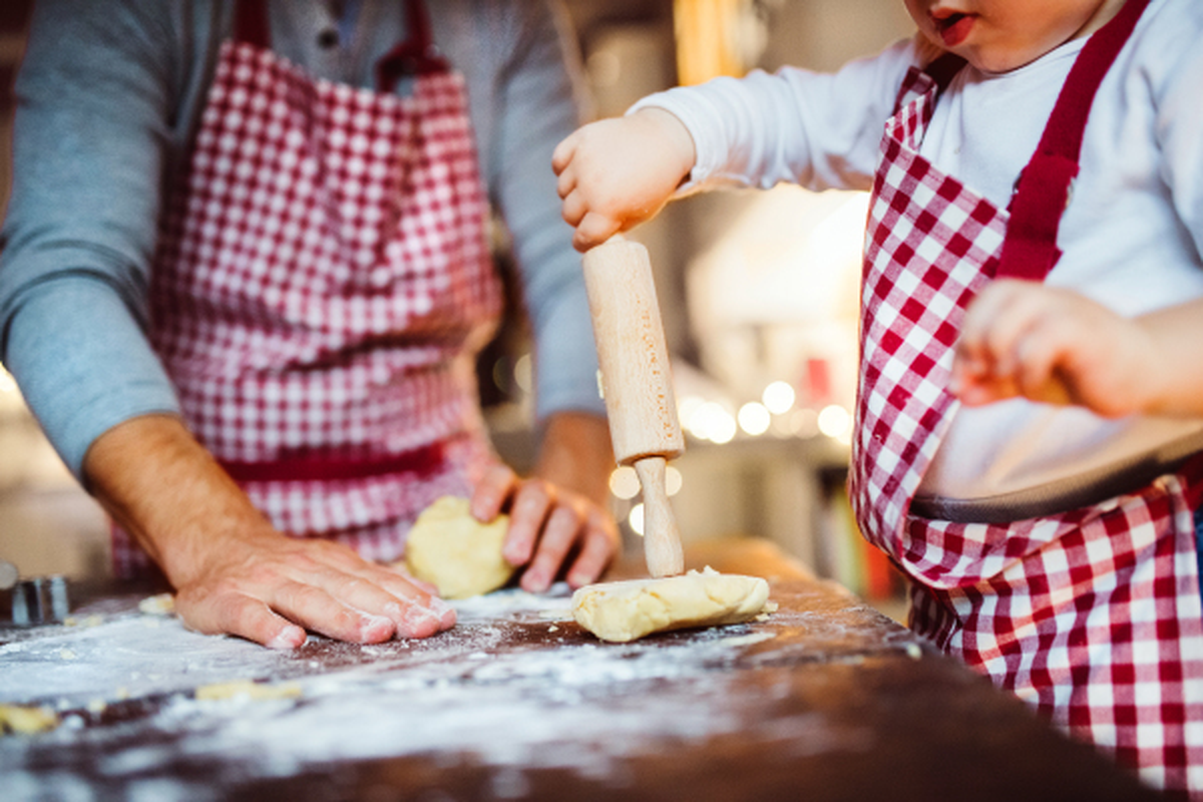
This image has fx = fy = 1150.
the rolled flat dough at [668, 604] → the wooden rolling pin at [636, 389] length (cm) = 13
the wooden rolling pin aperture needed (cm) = 4
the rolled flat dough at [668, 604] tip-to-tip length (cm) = 11
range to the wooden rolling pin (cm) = 66
